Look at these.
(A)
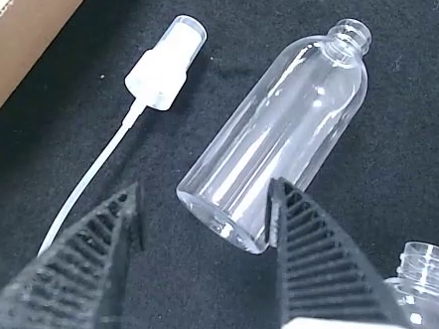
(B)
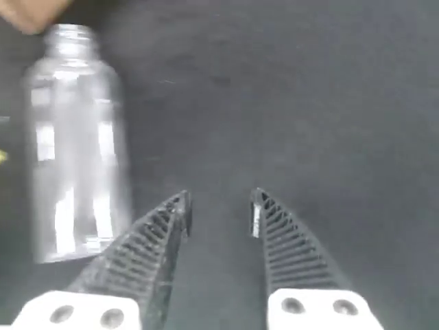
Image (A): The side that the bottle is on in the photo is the right.
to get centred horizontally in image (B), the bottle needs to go right.
